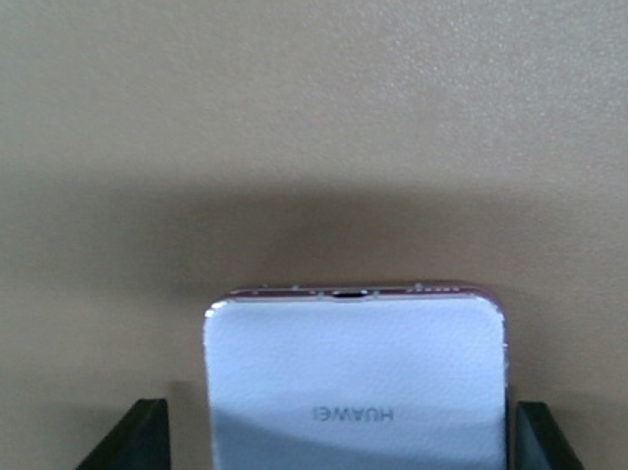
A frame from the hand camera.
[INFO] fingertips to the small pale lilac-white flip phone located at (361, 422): 2.5 centimeters.
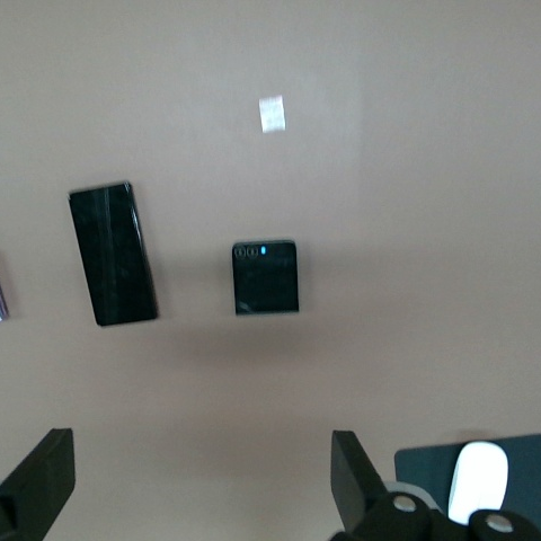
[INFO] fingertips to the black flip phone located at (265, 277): 32.4 centimeters.
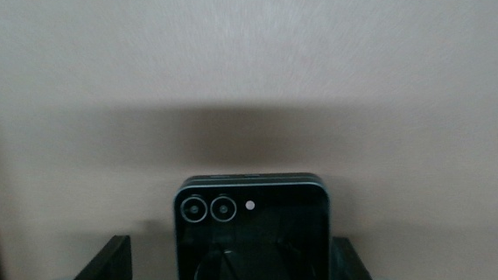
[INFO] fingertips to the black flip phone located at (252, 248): 2.5 centimeters.
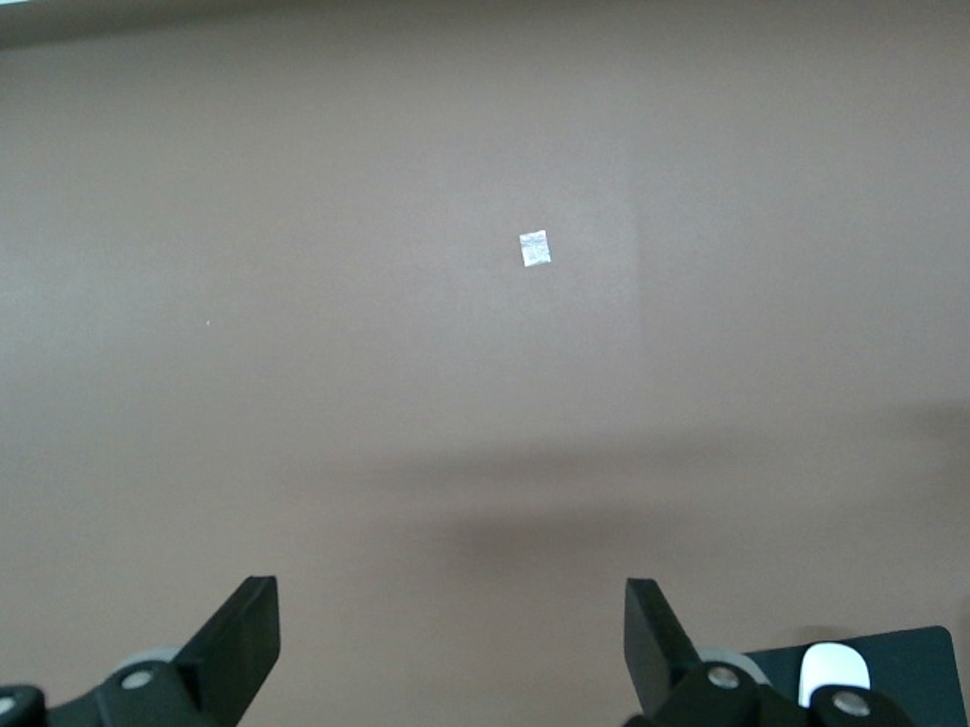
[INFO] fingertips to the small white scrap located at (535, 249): 41.5 centimeters.
